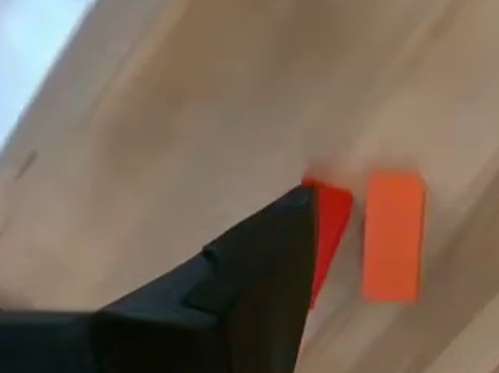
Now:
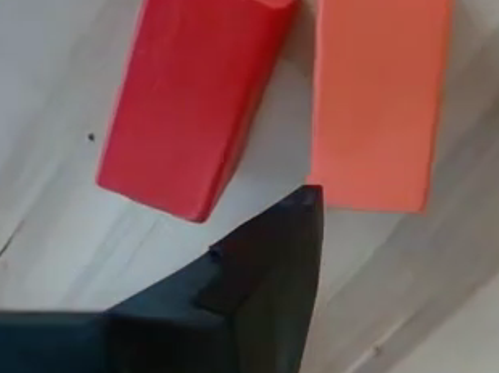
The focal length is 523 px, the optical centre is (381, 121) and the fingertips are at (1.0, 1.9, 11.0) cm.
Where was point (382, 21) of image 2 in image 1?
[395, 212]
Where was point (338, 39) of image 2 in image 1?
[376, 220]
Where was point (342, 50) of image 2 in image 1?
[378, 225]
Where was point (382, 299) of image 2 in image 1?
[396, 351]
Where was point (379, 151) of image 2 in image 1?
[393, 272]
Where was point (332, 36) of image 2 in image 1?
[374, 219]
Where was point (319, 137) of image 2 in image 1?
[366, 266]
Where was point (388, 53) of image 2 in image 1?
[397, 226]
